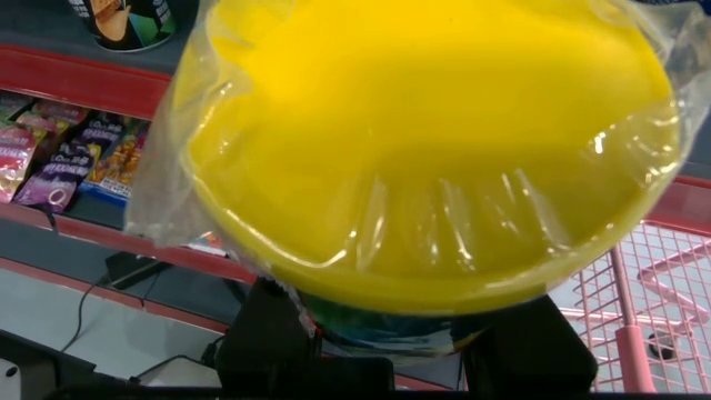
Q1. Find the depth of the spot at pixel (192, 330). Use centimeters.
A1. 106.5 centimeters

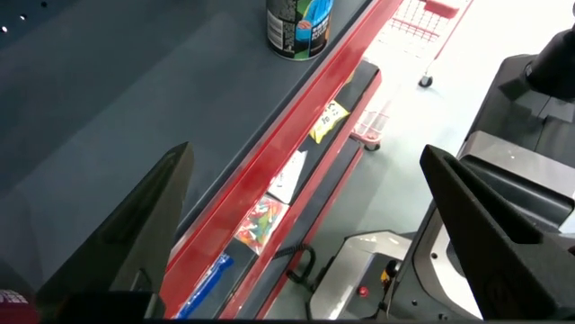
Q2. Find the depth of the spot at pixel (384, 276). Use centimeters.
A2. 92.8 centimeters

